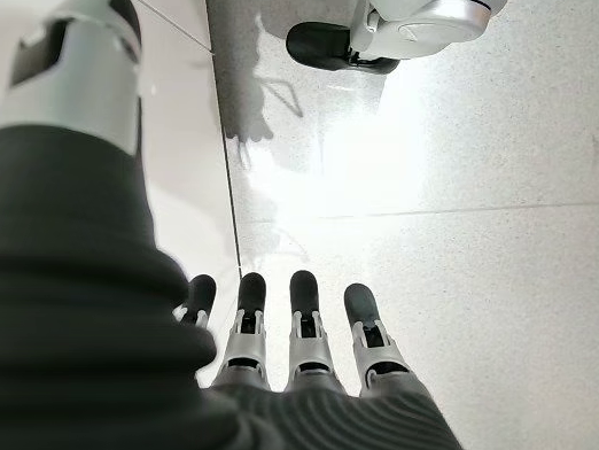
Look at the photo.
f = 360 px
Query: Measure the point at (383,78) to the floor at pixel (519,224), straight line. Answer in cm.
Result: 35.6 centimetres
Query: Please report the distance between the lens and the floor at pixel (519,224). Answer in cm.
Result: 69.7 centimetres
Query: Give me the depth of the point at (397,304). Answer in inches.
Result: 28.9 inches
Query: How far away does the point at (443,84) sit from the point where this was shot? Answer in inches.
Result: 24.5 inches
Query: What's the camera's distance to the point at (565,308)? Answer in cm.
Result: 74.7 centimetres
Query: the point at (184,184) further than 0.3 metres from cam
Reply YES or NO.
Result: YES
